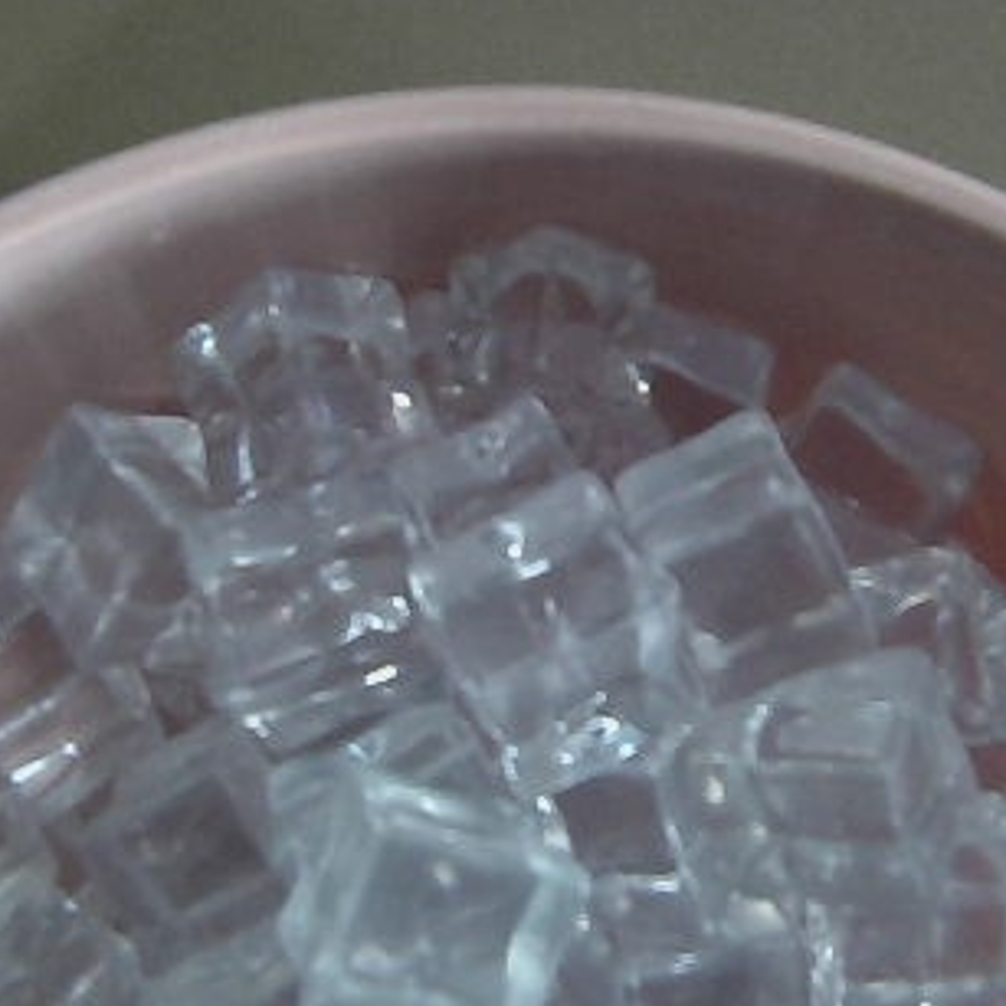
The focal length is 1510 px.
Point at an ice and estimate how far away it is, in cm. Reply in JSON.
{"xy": [719, 506], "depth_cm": 16.6}
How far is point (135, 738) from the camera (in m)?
0.177
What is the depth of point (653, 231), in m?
0.159
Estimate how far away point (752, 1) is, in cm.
22.1
